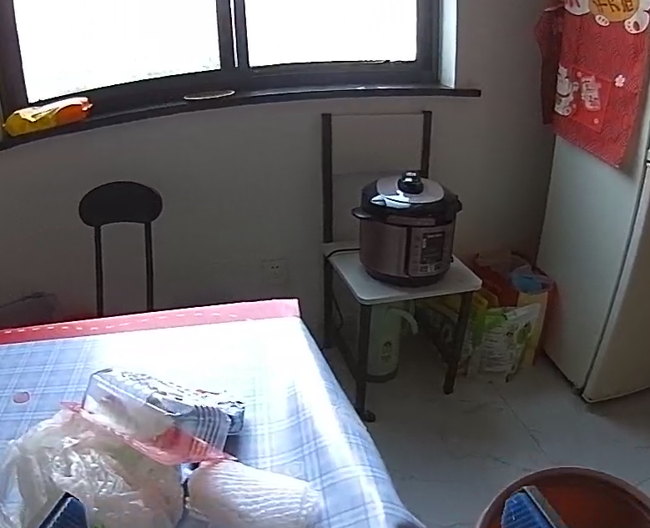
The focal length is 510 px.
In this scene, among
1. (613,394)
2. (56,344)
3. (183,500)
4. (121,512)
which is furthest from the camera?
(613,394)

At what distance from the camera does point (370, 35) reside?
1622 mm

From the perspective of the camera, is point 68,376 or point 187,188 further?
point 187,188

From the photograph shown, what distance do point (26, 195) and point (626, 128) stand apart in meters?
1.736

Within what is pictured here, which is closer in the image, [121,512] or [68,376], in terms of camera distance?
[121,512]

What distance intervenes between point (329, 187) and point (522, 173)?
733mm

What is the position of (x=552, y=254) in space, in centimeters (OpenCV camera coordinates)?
(81.0, -5.5, 171.1)

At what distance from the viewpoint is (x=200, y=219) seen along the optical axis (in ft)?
5.096

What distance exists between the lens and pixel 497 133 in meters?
1.698

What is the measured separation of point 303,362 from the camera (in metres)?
0.642

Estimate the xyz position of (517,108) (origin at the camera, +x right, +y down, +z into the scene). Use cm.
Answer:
(67.4, -56.1, 166.7)

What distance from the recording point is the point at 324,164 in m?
1.588

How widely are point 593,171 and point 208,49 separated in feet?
4.067

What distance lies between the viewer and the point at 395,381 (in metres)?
1.715

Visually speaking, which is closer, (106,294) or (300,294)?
(106,294)

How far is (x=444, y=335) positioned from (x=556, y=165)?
709 mm

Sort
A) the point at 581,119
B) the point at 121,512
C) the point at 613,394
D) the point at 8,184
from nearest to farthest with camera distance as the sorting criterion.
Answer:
the point at 121,512, the point at 8,184, the point at 581,119, the point at 613,394

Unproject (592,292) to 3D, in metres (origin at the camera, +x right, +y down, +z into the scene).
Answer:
(0.871, 0.064, 1.517)

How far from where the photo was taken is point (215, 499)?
1.290 ft

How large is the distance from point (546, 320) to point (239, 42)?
1.416 meters

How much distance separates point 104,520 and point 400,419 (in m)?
1.317

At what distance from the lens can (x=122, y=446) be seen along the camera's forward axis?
390mm

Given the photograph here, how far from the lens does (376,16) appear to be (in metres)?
1.598
